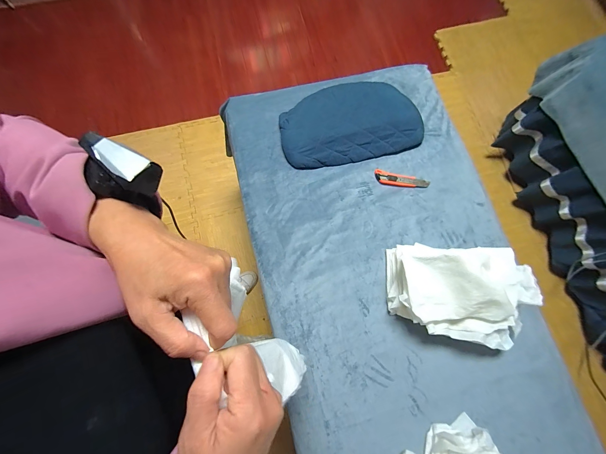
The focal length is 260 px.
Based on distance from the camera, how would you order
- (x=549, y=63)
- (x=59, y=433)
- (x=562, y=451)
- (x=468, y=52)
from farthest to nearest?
(x=468, y=52)
(x=549, y=63)
(x=562, y=451)
(x=59, y=433)

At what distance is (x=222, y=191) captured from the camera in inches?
55.64

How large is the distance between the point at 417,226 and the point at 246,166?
20.59 inches

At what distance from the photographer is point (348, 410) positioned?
0.626 meters

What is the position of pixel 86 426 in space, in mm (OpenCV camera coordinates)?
(-139, 129, 170)

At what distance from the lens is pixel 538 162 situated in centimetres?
120.7

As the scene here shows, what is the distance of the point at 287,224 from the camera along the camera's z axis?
0.737 metres

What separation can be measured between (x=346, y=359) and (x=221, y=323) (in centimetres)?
55.6

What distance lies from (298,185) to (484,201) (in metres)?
0.544

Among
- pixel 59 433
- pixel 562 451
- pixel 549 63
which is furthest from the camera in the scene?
pixel 549 63

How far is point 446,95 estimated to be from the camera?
152.8 cm

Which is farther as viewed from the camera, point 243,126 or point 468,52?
point 468,52

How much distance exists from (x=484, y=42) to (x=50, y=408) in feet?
7.310

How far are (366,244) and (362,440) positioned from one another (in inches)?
18.28

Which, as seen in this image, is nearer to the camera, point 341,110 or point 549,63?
point 341,110

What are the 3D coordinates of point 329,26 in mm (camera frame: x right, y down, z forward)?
(198, -1495, 1964)

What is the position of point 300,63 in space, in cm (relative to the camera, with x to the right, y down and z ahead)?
(-1.8, -141.6, 227.5)

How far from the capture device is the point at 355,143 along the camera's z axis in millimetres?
769

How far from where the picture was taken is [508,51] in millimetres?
1578

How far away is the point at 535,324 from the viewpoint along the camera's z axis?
2.199 ft

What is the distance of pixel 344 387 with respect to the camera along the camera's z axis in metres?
0.640

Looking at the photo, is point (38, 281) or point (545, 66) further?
point (545, 66)

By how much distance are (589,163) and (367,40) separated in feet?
5.289
